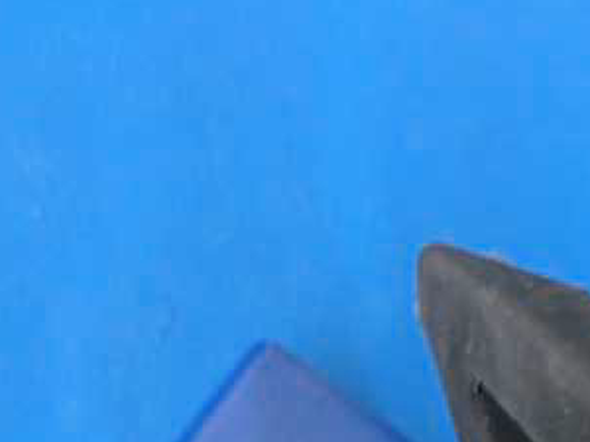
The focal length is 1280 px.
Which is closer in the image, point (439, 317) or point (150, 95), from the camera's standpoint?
point (439, 317)

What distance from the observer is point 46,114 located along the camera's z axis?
27.3 cm

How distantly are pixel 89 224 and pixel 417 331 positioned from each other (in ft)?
0.234

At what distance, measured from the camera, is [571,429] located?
11.5cm

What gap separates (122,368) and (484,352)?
0.427ft

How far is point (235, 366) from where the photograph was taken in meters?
0.258

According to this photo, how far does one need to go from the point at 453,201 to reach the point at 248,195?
0.043m

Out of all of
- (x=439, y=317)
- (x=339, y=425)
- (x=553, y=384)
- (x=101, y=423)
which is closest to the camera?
(x=553, y=384)

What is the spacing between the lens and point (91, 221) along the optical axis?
0.874 ft

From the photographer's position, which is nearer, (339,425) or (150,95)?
(339,425)

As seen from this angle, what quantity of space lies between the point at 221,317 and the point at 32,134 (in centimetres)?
5.7

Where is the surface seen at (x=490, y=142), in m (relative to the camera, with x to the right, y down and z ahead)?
(0.041, -0.017, 0.276)

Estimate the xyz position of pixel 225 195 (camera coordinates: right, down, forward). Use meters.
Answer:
(-0.015, -0.005, 0.270)

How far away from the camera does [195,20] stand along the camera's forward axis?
0.923 ft

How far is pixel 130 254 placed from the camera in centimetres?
26.5

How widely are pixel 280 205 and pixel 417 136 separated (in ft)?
0.109

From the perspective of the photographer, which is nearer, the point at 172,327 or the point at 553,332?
the point at 553,332

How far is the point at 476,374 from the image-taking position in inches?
5.76

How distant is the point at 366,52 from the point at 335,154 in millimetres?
25

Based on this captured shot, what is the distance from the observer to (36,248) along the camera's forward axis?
264 mm

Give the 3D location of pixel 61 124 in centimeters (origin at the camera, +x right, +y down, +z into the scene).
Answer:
(-5.0, -2.1, 27.3)

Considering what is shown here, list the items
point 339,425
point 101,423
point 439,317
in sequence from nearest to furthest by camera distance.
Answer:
1. point 439,317
2. point 339,425
3. point 101,423

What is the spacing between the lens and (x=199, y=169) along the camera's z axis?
0.889 feet
